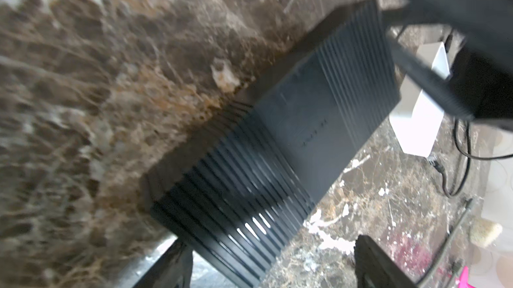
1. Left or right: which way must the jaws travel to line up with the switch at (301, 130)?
The answer is right.
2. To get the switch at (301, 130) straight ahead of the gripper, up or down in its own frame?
You'd move up.
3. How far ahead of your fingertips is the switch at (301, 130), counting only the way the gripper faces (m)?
Roughly 0.032 m.
